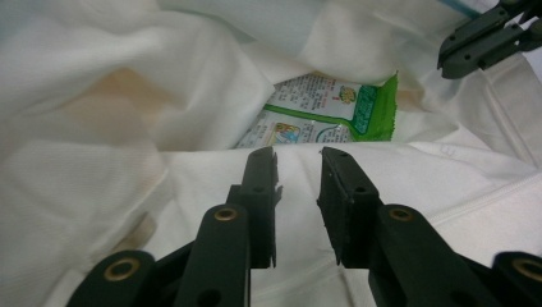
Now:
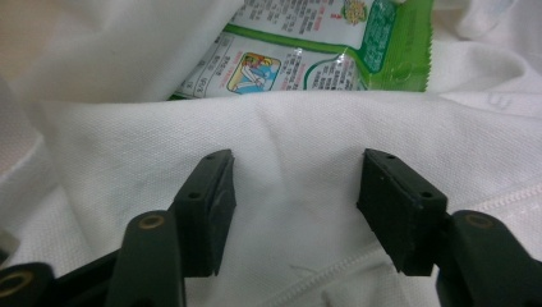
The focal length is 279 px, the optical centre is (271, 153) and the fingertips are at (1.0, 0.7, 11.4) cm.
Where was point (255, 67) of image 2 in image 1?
[283, 132]
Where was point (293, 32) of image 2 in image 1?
[307, 109]
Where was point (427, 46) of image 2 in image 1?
[393, 116]
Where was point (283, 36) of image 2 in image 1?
[301, 111]
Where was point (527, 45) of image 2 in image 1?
[472, 118]
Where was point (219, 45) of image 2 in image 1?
[259, 118]
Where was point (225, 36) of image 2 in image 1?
[263, 112]
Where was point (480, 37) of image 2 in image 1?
[434, 109]
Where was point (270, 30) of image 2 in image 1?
[292, 107]
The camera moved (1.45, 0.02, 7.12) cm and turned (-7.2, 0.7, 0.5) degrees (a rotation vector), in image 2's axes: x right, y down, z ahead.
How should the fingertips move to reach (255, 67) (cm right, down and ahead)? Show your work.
Match in image 1: (283, 132)
Lens distortion: small
Corrected for the turn = (283, 132) rotated by (7.2, -0.7, -0.5) degrees = (279, 96)
Parallax in y = 96 - 67 = 29 px
Pixels from centre = 96 - 153 = -57 px
Depth = (focal length · move down - pixels from centre · move ahead) / parallax = (279 · 0.02 - (-57) · 7.12) / 29 = (5.58 - (-405.84)) / 29 = 411.42 / 29 = 14.2 cm
Right of the camera = (x - centre x) · depth / focal length = (255 - 271) · 14.2 / 279 = -0.8 cm
Down from the camera = (y - centre y) · depth / focal length = (67 - 153) · 14.2 / 279 = -4.4 cm
Offset = (right, down, depth) - fingertips = (-0.8, -4.4, 14.2) - (1.0, 0.7, 11.4) = (-1.8, -5.1, 2.8) cm
Would the fingertips close on that exact spot? no
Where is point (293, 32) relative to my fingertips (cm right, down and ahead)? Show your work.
Match in image 1: (307, 109)
Lens distortion: small
Corrected for the turn = (307, 109) rotated by (7.2, -0.7, -0.5) degrees = (304, 72)
Parallax in y = 72 - 32 = 40 px
Pixels from centre = 72 - 153 = -81 px
Depth = (focal length · move down - pixels from centre · move ahead) / parallax = (279 · 0.02 - (-81) · 7.12) / 40 = (5.58 - (-576.72)) / 40 = 582.3 / 40 = 14.6 cm
Right of the camera = (x - centre x) · depth / focal length = (293 - 271) · 14.6 / 279 = 1.2 cm
Down from the camera = (y - centre y) · depth / focal length = (32 - 153) · 14.6 / 279 = -6.3 cm
Offset = (right, down, depth) - fingertips = (1.2, -6.3, 14.6) - (1.0, 0.7, 11.4) = (0.2, -7.0, 3.2) cm
Would the fingertips close on that exact spot? no
